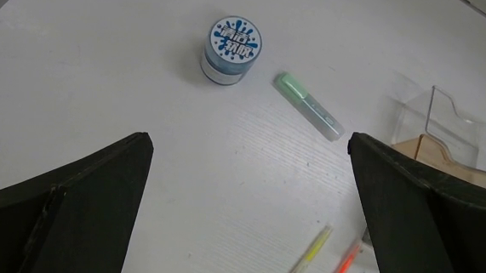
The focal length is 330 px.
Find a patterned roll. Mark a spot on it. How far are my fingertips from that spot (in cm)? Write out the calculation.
Where the fingertips would meet: pixel (249, 139), depth ≈ 14.9 cm
Patterned roll: pixel (231, 49), depth ≈ 37.7 cm
Ahead = object depth − fingertip depth = 37.7 − 14.9 = 22.8 cm
Right of the fingertips ≈ -2.9 cm
Down from the fingertips ≈ -7.6 cm
Total distance = √(ahead² + right² + down²) = √(22.8² + (-2.9)² + (-7.6)²) = 24.2 cm
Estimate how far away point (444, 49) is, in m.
0.571
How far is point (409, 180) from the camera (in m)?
0.091
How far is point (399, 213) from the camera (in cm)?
9.8
